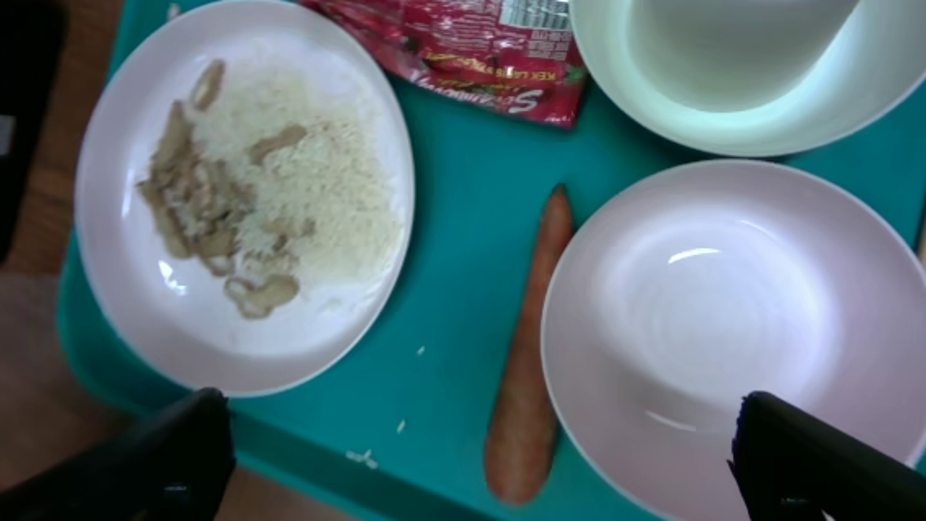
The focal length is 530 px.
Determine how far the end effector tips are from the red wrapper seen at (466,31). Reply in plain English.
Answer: The separation between the fingertips and the red wrapper seen at (466,31) measures 7.2 inches.
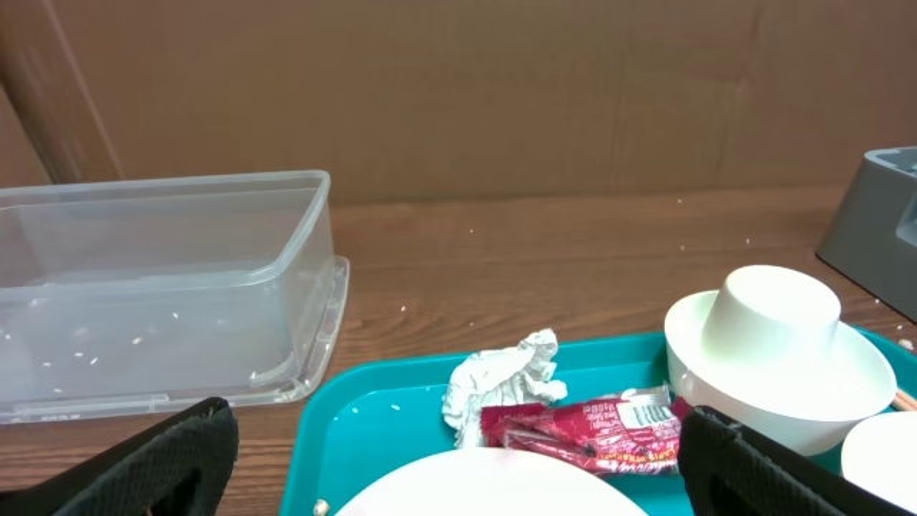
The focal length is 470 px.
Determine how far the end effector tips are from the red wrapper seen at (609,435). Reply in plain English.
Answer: The separation between the fingertips and the red wrapper seen at (609,435) measures 8.0 inches.
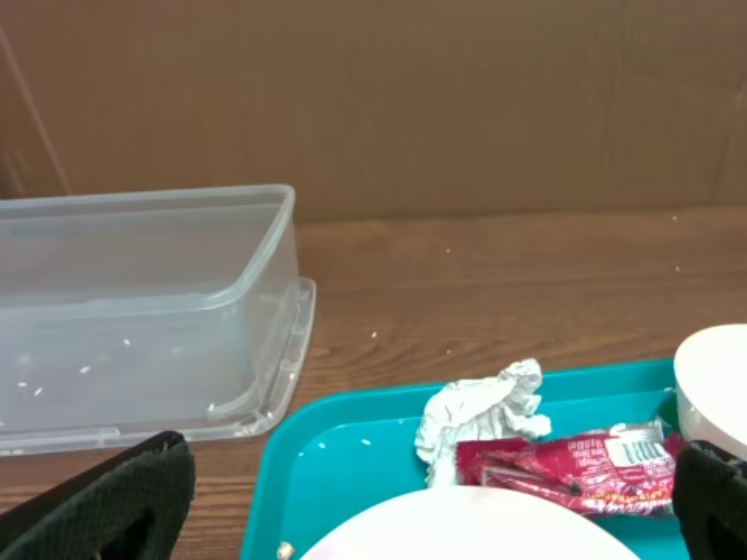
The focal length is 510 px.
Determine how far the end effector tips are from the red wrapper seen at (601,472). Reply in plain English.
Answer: The separation between the fingertips and the red wrapper seen at (601,472) measures 8.3 inches.
